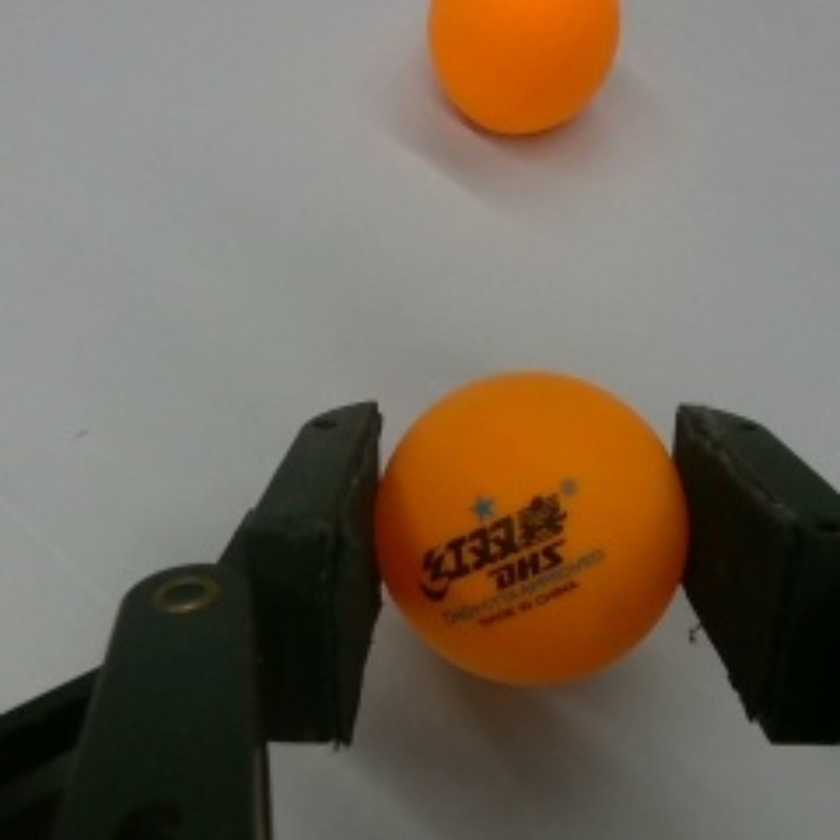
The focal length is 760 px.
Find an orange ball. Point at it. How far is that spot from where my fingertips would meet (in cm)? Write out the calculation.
Where the fingertips would meet: pixel (524, 463), depth ≈ 11.2 cm
Orange ball: pixel (519, 50), depth ≈ 14.5 cm
Ahead = object depth − fingertip depth = 14.5 − 11.2 = 3.3 cm
Right of the fingertips ≈ 0.2 cm
Down from the fingertips ≈ -7.7 cm
Distance = √(ahead² + right² + down²) = √(3.3² + 0.2² + (-7.7)²) = 8.4 cm
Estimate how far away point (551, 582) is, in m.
0.069
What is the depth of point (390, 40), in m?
0.179
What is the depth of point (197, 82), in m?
0.166
